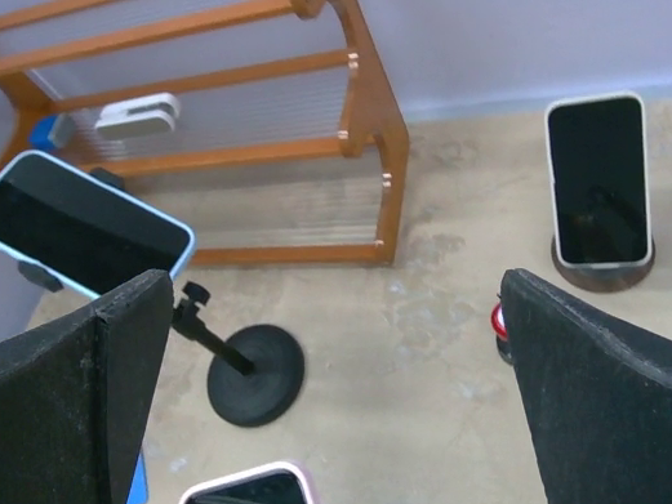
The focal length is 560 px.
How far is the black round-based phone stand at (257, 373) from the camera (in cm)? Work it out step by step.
True size ~ 10.8 cm
Endpoints: (225, 419), (287, 333)
Apparent size = sqrt((287 - 225)**2 + (419 - 333)**2) = 106 px
Distance from the camera = focal length * true size / apparent size = 560 * 10.8 / 106 = 57.1 cm
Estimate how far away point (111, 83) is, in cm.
74.9
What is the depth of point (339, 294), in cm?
63.0
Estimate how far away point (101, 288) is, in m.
0.372
